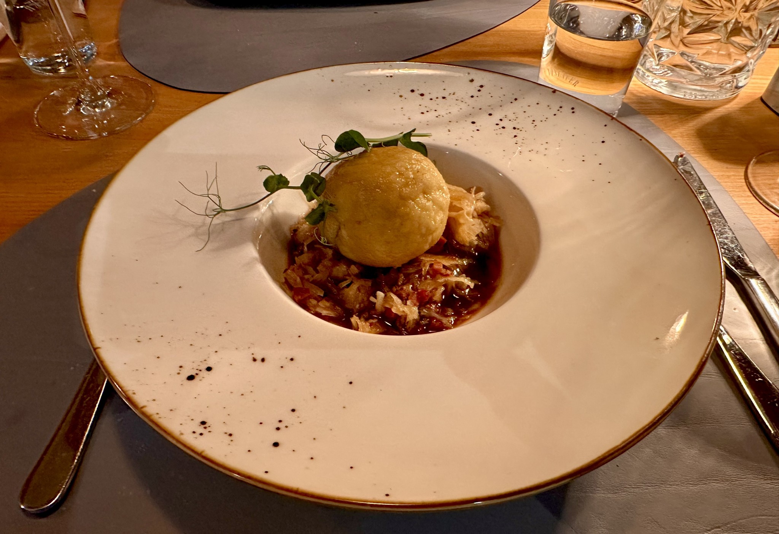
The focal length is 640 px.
[request] Give the depth of the pea shoot garnish at x=312, y=177 relative to the camera. I need it in centimeters.
[reply] 28.9 centimetres
[request] Give the depth of the golden brown dumpling at x=385, y=205 relative to the camera. I need it in centimeters.
[reply] 28.3 centimetres
[request] Give the depth of the dark brown sauce at x=397, y=277 relative to the camera. I need it in centimeters.
[reply] 30.5 centimetres
[request] Give the depth of the spot at x=11, y=250 relative to the camera. I need it in centimeters.
[reply] 31.4 centimetres
